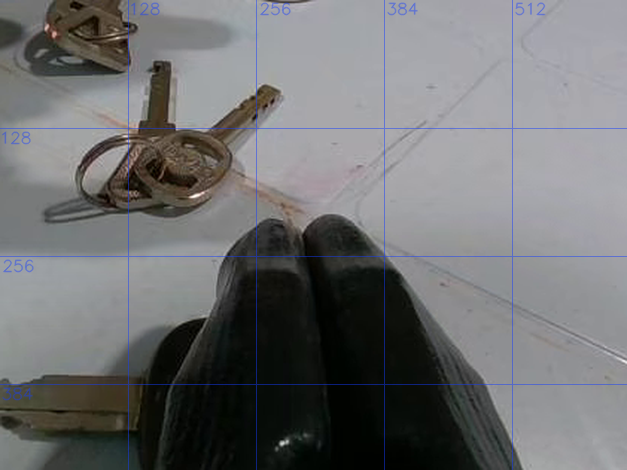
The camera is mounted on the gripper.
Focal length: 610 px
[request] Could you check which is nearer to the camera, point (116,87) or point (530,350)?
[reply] Point (530,350).
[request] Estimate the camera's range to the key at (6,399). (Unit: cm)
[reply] Roughly 10.8 cm.
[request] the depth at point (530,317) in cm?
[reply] Roughly 14.2 cm.
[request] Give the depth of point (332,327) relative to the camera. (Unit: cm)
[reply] Roughly 7.0 cm.
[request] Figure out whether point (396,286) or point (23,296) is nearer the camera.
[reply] Point (396,286).
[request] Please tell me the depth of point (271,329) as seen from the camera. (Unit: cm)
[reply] Roughly 6.5 cm.
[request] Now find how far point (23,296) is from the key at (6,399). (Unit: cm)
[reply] Roughly 2.3 cm.
